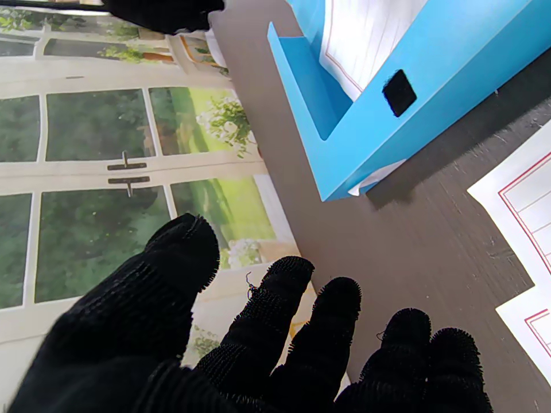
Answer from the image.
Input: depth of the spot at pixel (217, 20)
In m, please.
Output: I'd estimate 0.827 m.
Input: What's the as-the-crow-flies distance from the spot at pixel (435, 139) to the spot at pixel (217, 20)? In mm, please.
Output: 759 mm
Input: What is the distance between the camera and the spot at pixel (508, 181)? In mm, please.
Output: About 212 mm.
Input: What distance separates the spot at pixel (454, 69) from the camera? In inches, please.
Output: Roughly 7.0 in from the viewpoint.
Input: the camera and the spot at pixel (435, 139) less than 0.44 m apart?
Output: yes
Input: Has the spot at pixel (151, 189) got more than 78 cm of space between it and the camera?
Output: no
